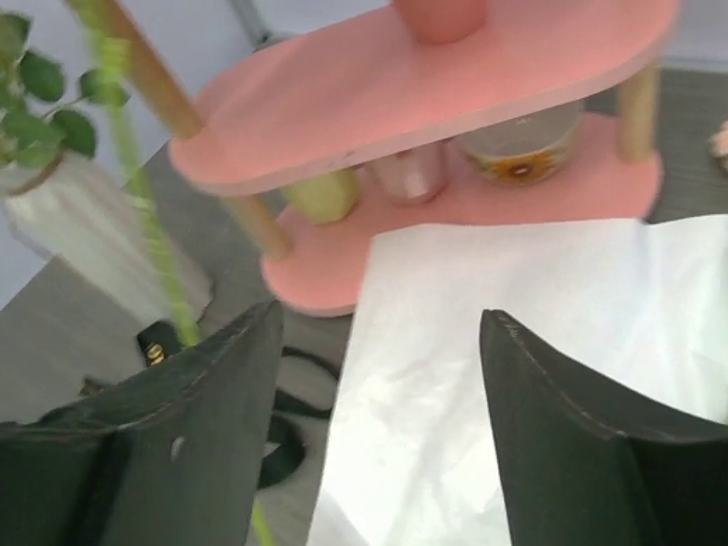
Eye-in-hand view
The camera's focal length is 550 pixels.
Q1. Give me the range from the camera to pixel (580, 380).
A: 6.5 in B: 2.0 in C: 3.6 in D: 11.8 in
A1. C

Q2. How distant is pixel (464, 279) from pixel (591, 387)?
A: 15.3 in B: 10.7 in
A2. A

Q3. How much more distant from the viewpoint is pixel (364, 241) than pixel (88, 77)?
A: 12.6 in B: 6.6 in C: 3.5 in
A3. C

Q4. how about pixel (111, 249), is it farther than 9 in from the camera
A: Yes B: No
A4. A

